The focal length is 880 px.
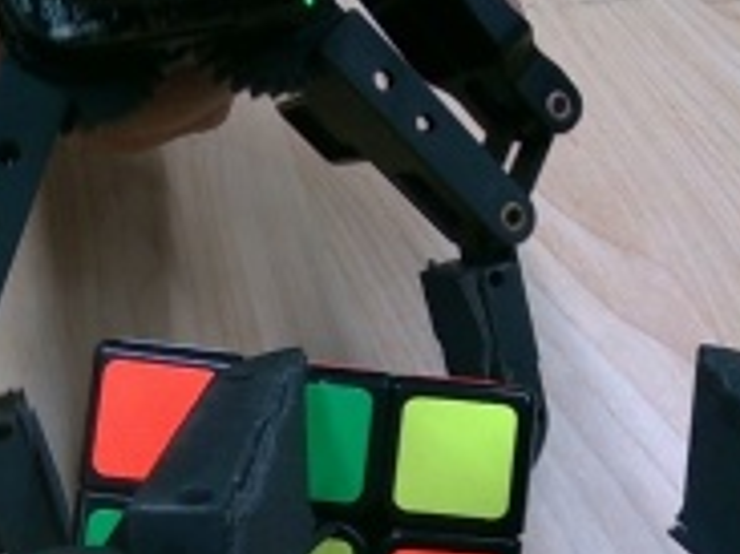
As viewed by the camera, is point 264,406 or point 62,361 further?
point 62,361

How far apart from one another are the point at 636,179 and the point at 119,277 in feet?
0.486

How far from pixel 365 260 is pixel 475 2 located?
0.292 feet

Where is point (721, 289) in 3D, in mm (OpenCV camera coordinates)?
(95, 3, 231)

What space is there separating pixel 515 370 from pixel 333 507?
4.6 cm

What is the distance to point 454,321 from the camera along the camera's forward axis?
6.42 inches

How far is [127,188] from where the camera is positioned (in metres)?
0.241

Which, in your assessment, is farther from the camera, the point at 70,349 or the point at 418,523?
the point at 70,349

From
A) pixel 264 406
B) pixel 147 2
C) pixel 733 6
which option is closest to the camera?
pixel 264 406

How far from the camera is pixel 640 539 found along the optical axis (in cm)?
18.0

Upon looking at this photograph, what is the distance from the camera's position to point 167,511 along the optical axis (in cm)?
6.6

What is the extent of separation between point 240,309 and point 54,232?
5.3cm

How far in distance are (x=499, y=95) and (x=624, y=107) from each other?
0.132m

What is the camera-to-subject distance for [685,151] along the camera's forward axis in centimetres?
26.9

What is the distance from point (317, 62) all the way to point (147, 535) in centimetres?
9.3

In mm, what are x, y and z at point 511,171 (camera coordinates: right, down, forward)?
(27, -20, 170)

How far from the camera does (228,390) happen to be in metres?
0.090

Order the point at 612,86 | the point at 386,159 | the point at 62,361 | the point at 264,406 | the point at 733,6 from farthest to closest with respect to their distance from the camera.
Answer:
the point at 733,6
the point at 612,86
the point at 62,361
the point at 386,159
the point at 264,406

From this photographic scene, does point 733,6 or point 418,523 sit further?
point 733,6

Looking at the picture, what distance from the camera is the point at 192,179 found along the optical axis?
245 millimetres

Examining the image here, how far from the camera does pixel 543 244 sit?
23.8cm

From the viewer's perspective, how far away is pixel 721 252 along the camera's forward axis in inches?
9.48

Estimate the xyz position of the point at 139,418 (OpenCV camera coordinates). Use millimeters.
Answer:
(-27, 17, 103)
